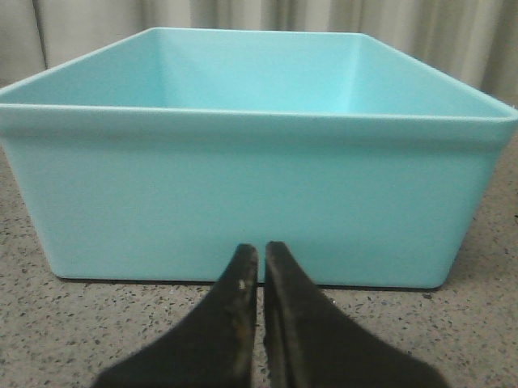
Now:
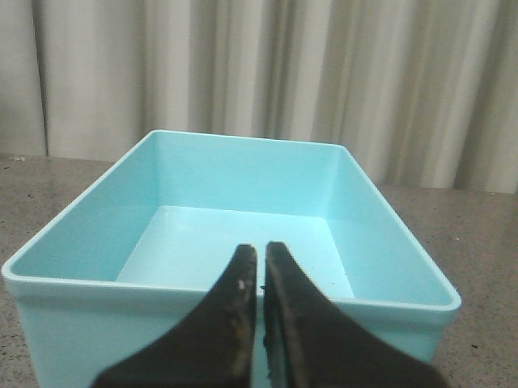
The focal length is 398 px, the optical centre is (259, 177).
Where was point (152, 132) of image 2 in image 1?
[151, 29]
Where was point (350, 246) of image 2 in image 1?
hidden
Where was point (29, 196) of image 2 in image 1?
hidden
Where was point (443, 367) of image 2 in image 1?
[484, 234]
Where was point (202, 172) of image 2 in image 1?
[210, 73]
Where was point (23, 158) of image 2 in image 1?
hidden
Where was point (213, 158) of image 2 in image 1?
[220, 56]
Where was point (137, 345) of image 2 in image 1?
[145, 187]
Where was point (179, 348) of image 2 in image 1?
on the gripper
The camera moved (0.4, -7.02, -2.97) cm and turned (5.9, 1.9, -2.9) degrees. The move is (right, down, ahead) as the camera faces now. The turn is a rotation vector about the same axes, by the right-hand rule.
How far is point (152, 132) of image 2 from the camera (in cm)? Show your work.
Match in image 1: (151, 29)
Lens distortion: small
Without the rotation = (151, 29) rotated by (-5.9, -1.9, 2.9) degrees = (147, 68)
Disparity in y = 68 − 132 = -64 px
Pixels from centre = 68 − 177 = -109 px
Depth = (focal length × move down − pixels from centre × move ahead) / disparity = (398 × (-7.02) − (-109) × (-2.97)) / (-64) = (-2793.96 − 323.73) / (-64) = -3117.69 / (-64) = 48.7 cm
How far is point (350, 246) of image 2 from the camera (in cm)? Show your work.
Match in image 1: hidden, so can't triangulate
Depth by eye ≈ 40.4 cm
